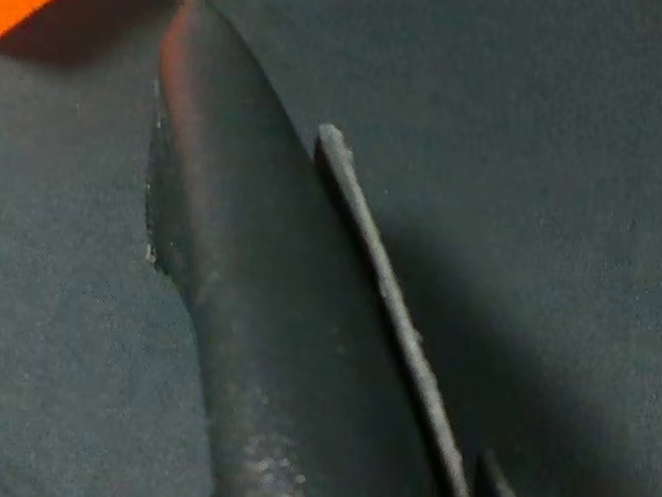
Can you tell how far the surface at (90, 175) is from the camera? Round it.
Answer: 11 in
Can you tell how far the surface at (109, 365) is from the camera? Round it.
Answer: 10 in
Can you tell how far the surface at (114, 279) is from the camera? Round it.
Answer: 10 in
Can you tell how far the surface at (364, 13) is from the camera? Round it.
Answer: 11 in
Can you tell how far the surface at (62, 147) is from the camera? Round it.
Answer: 11 in
Can you tell how far the surface at (574, 401) is from the camera? Round it.
Answer: 9 in
